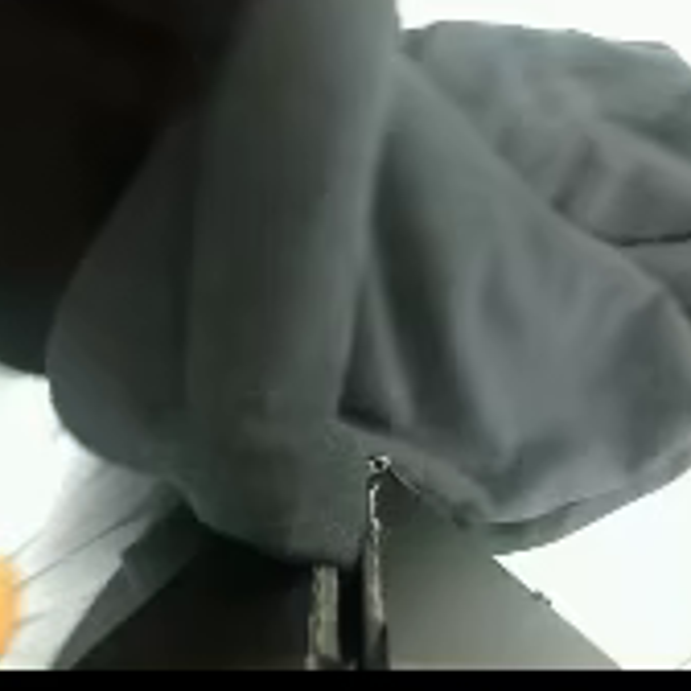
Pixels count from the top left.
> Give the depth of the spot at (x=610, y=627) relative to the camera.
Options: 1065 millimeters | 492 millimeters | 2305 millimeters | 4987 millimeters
492 millimeters
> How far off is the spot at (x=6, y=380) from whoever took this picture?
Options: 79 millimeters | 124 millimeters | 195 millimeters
195 millimeters
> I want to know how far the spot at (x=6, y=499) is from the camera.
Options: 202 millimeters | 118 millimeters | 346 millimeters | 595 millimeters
202 millimeters
